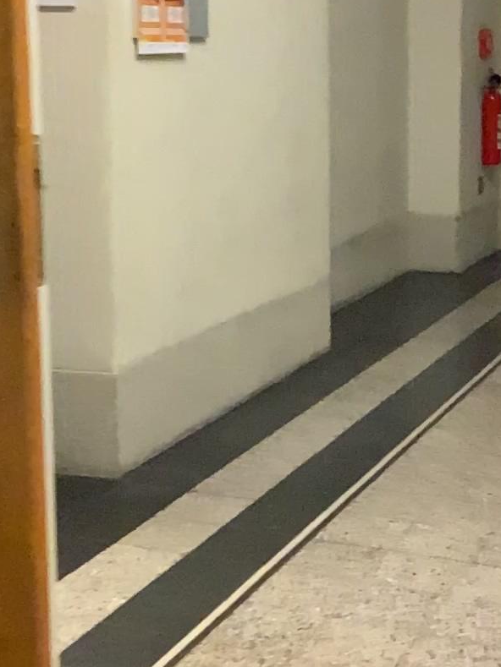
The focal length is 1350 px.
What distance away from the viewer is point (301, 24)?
15.9 ft

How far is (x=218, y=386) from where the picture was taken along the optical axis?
14.7 ft

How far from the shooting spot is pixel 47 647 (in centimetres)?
228

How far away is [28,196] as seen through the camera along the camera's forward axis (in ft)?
6.58

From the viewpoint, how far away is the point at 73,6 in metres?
3.45

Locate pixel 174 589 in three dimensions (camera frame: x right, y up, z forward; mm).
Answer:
(-170, -573, 3093)

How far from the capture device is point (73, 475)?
148 inches

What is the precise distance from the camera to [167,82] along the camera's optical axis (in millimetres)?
3939

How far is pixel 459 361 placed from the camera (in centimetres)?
498

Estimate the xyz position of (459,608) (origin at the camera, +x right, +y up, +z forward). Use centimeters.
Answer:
(45, -59, 297)

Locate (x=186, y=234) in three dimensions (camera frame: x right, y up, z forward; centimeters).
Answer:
(-20, 31, 415)

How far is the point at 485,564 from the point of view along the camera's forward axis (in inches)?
126
